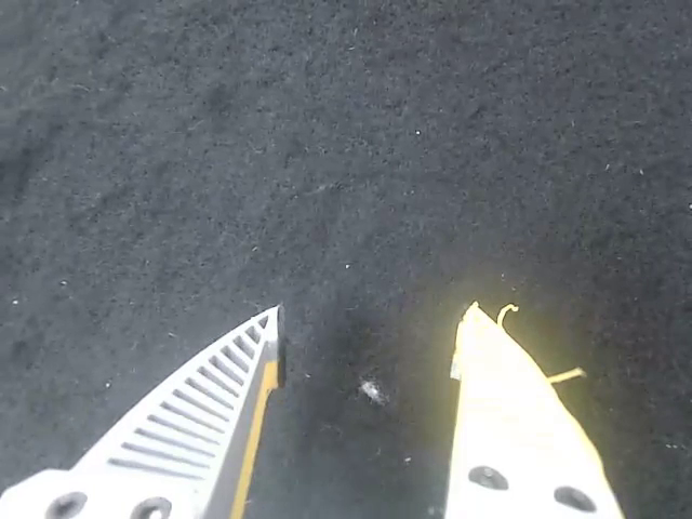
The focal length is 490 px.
The black cloth at (325, 130) is how far from the camera in inches? -> In this image, the depth of the black cloth at (325, 130) is roughly 6 inches.
Does pixel (15, 344) lie beyond 2 inches of the camera? True or false? -> true
From the camera's point of view, is pixel (678, 128) or pixel (75, 460) farther away? -> Comparing pixel (75, 460) with pixel (678, 128), the object at greater depth is pixel (678, 128).
Pixel (43, 53) is how far from the camera in inches? -> From the look of it, pixel (43, 53) is 7 inches from the camera.
What distance separates pixel (322, 300) from the camera in inches? -> The z-distance from the camera to pixel (322, 300) is 6 inches.
What's the depth of pixel (623, 298) in this frame in inches? -> The distance from the camera to pixel (623, 298) is 6 inches.
